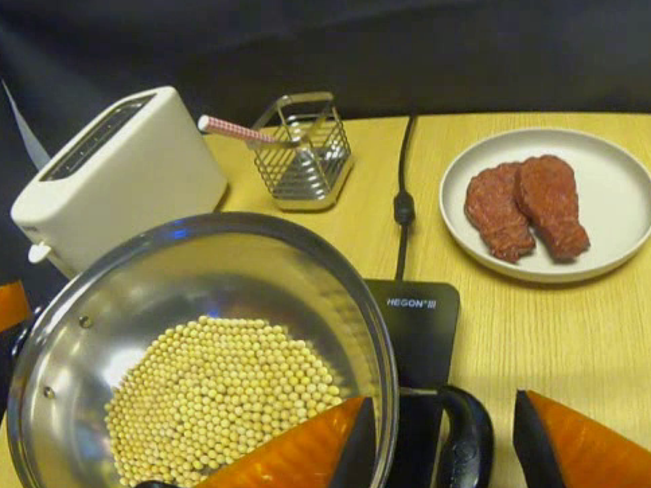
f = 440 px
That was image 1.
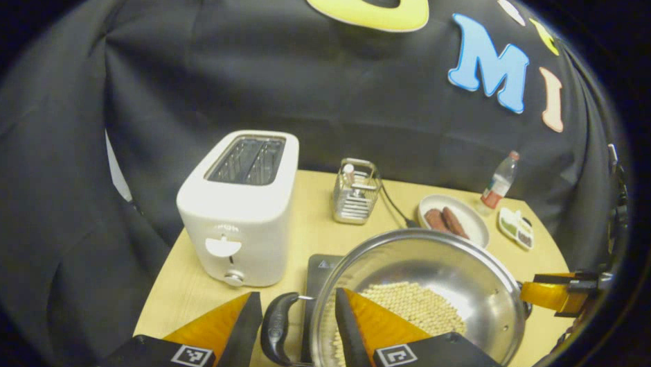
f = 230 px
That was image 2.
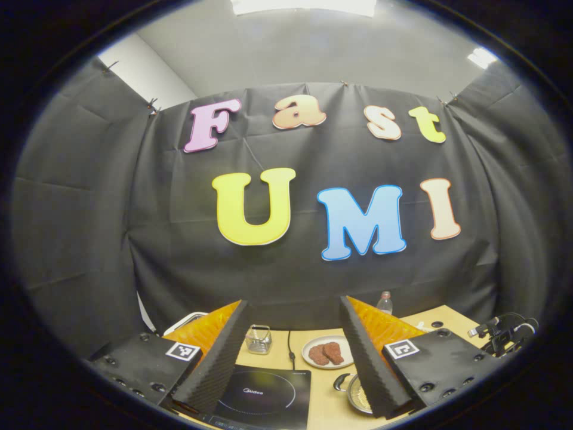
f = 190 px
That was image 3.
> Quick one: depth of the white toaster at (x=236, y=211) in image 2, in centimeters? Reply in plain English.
20.4 cm, roughly.
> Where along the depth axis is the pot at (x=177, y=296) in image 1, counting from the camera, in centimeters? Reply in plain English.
Approximately 27.9 cm.
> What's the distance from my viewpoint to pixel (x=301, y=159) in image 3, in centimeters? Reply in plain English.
Roughly 77.4 cm from the viewpoint.
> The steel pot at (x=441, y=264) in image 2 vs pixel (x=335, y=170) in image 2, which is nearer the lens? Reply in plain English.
The steel pot at (x=441, y=264) in image 2 is closer.
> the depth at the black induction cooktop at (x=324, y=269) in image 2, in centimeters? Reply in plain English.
Looks like 28.8 cm.
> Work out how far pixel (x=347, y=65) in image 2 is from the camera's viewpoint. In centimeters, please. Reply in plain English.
Its depth is about 44.3 cm.
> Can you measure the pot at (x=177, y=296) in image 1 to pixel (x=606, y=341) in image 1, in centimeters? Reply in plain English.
It's about 30.7 cm.
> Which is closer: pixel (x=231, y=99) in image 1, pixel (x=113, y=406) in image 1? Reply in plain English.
Pixel (x=113, y=406) in image 1 is nearer the lens.
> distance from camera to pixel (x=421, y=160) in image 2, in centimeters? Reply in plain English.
Roughly 62.2 cm from the viewpoint.
